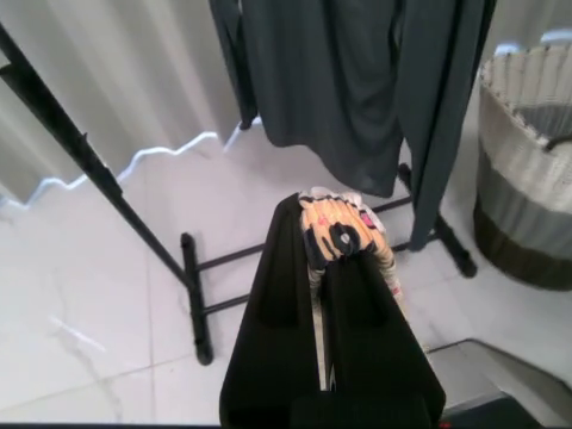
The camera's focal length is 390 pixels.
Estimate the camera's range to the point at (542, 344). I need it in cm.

90.2

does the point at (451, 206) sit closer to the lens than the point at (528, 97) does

No.

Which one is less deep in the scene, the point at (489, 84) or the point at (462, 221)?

point at (489, 84)

